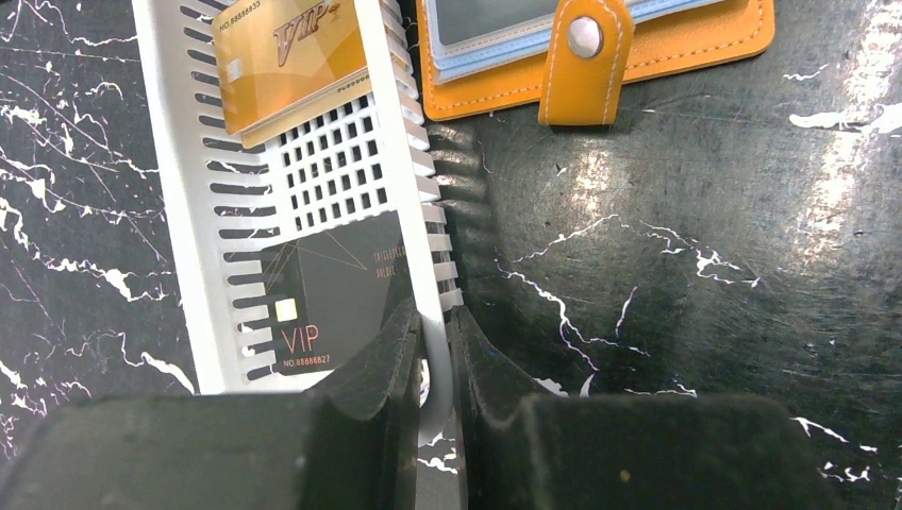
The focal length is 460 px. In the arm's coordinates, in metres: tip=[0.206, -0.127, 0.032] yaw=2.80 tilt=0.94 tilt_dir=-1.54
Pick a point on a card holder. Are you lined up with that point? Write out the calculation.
Card holder: pixel (715, 34)
Going straight down, the gripper lands at: (461, 306)
Offset right in the picture: about 0.079 m
Offset up in the picture: about 0.079 m
Picture right, in the arm's axes = (cos(yaw), sin(yaw)) = (cos(2.80), sin(2.80)) = (-0.942, 0.335)
Picture up, in the arm's axes = (-sin(yaw), cos(yaw)) = (-0.335, -0.942)
Move = offset right * picture right + offset up * picture up = 0.079 * (-0.942, 0.335) + 0.079 * (-0.335, -0.942) = (-0.101, -0.048) m
Target = tip + move = (0.206, -0.127) + (-0.101, -0.048) = (0.105, -0.175) m
Length of the move = sqrt((-0.101)^2 + (-0.048)^2) = 0.112 m
Lined up (within 0.02 m)? 0.112 >= 0.02, so no
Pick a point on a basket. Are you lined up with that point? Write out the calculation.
Basket: pixel (243, 202)
Going straight down, the gripper lands at: (461, 306)
Offset right in the picture: about -0.096 m
Offset up in the picture: about 0.040 m
Picture right, in the arm's axes = (cos(yaw), sin(yaw)) = (cos(2.80), sin(2.80)) = (-0.942, 0.335)
Picture up, in the arm's axes = (-sin(yaw), cos(yaw)) = (-0.335, -0.942)
Move = offset right * picture right + offset up * picture up = -0.096 * (-0.942, 0.335) + 0.040 * (-0.335, -0.942) = (0.077, -0.070) m
Target = tip + move = (0.206, -0.127) + (0.077, -0.070) = (0.283, -0.197) m
Length of the move = sqrt(0.077^2 + (-0.070)^2) = 0.104 m
Lined up (within 0.02 m)? 0.104 >= 0.02, so no
